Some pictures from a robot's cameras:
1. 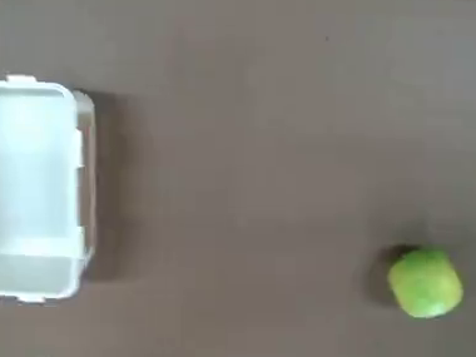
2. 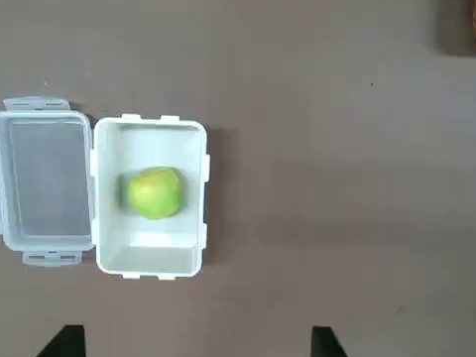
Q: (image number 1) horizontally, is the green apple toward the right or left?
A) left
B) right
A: B) right
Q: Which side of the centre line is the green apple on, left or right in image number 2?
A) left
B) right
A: A) left
